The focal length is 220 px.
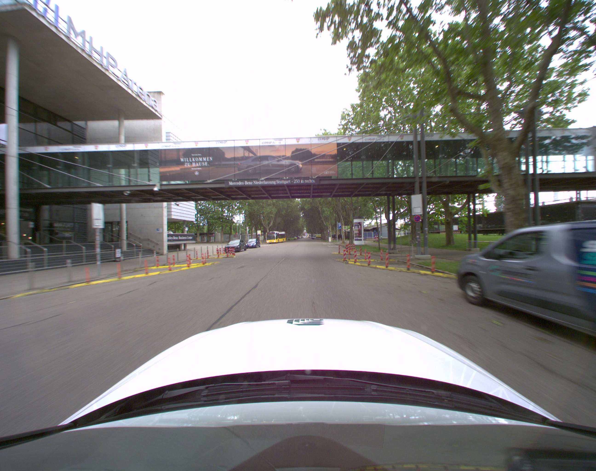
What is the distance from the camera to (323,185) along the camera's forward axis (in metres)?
15.3

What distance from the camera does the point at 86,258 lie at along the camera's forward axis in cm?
1657

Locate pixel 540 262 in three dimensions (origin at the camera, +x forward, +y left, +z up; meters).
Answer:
(3.63, -3.87, -0.45)

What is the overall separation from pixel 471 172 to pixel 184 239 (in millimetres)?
31118

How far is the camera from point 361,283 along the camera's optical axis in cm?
720

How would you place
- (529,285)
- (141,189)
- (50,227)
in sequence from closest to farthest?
1. (529,285)
2. (141,189)
3. (50,227)

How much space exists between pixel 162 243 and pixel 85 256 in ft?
24.9

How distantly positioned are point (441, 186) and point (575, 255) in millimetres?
15655

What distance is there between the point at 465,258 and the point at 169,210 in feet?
97.3

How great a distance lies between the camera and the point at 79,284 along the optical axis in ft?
32.0

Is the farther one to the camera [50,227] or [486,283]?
[50,227]

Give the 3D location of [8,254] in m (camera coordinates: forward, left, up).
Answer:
(13.16, 17.35, -1.16)

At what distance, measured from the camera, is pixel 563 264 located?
10.8 ft

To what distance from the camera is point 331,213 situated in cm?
6571

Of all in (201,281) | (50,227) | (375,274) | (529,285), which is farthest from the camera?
(50,227)

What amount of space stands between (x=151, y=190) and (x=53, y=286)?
8209mm

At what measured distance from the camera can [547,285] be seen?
11.3 ft

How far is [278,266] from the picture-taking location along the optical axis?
444 inches

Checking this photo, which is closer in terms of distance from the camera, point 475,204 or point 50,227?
point 475,204

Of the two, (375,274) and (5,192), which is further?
(5,192)

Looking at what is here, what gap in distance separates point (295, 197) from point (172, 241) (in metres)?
17.9

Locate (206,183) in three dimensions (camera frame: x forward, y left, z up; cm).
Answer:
(1425, 609, 320)

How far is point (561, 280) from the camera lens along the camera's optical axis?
3287 mm
